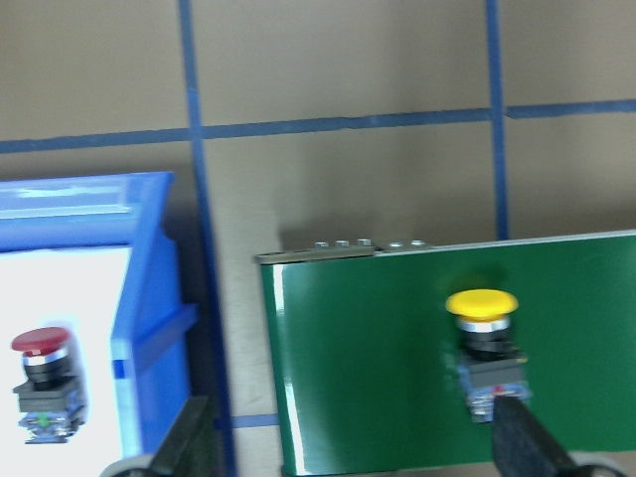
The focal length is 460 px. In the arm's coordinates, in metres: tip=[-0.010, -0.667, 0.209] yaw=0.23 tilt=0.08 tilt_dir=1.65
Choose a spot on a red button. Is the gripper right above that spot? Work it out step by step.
Red button: at (38, 342)
Going straight down, the gripper lands at: (339, 318)
Error right in the picture ≈ -0.209 m
Error up in the picture ≈ -0.015 m
Picture right, in the arm's axes = (cos(yaw), sin(yaw)) = (cos(0.23), sin(0.23)) = (0.974, 0.228)
Picture up, in the arm's axes = (-sin(yaw), cos(yaw)) = (-0.228, 0.974)
Move = error right · picture right + error up · picture up = -0.209 · (0.974, 0.228) + (-0.015) · (-0.228, 0.974) = (-0.200, -0.062) m
Target = tip + move = (-0.010, -0.667) + (-0.200, -0.062) = (-0.210, -0.729) m
Length of the move = √((-0.200)² + (-0.062)²) = 0.209 m
Lined up (within 0.02 m)? 0.209 ≥ 0.02, so no
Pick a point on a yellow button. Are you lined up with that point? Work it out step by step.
Yellow button: at (482, 303)
Going straight down, the gripper lands at: (339, 318)
Error right in the picture ≈ 0.092 m
Error up in the picture ≈ 0.010 m
Picture right, in the arm's axes = (cos(yaw), sin(yaw)) = (cos(0.23), sin(0.23)) = (0.974, 0.228)
Picture up, in the arm's axes = (-sin(yaw), cos(yaw)) = (-0.228, 0.974)
Move = error right · picture right + error up · picture up = 0.092 · (0.974, 0.228) + 0.010 · (-0.228, 0.974) = (0.087, 0.031) m
Target = tip + move = (-0.010, -0.667) + (0.087, 0.031) = (0.077, -0.636) m
Length of the move = √(0.087² + 0.031²) = 0.092 m
Lined up (within 0.02 m)? 0.092 ≥ 0.02, so no
